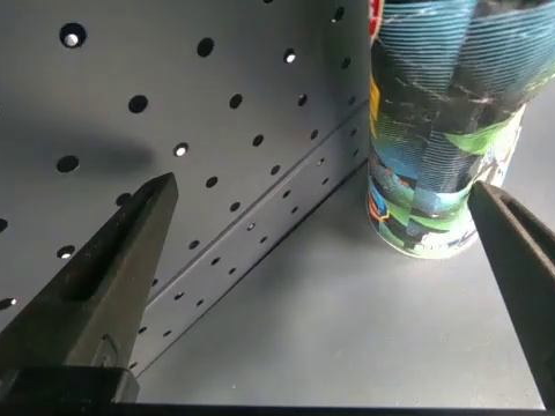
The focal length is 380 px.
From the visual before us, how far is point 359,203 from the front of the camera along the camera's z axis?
0.235m

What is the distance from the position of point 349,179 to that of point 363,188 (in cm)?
1.1

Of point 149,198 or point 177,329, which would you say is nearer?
point 149,198

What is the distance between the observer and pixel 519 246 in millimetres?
95

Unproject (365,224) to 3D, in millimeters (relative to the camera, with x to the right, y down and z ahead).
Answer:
(54, 10, 228)

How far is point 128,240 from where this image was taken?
9.6cm

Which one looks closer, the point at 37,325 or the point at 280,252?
the point at 37,325

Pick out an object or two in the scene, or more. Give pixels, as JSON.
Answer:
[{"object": "back can", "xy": [444, 150]}]

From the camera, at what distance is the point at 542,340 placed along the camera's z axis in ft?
0.280

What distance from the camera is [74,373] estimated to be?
6.4 centimetres

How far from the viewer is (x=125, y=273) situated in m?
0.091

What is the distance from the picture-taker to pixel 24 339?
0.233 ft

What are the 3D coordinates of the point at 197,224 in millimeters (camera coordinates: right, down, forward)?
(-35, 8, 169)

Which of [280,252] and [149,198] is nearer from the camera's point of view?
[149,198]

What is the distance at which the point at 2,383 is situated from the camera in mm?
63

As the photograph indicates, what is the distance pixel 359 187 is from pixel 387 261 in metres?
0.052

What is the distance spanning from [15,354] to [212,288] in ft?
0.491

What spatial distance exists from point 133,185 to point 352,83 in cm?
10.7
